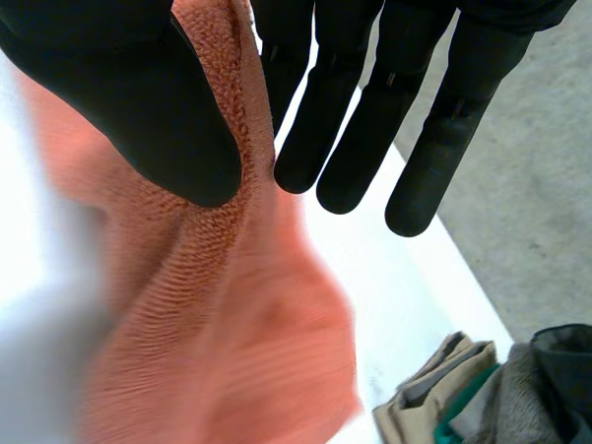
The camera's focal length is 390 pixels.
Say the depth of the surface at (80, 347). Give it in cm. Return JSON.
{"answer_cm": 22.3}
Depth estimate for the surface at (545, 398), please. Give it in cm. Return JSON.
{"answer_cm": 31.6}
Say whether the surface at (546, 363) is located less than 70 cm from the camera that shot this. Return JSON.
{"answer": true}
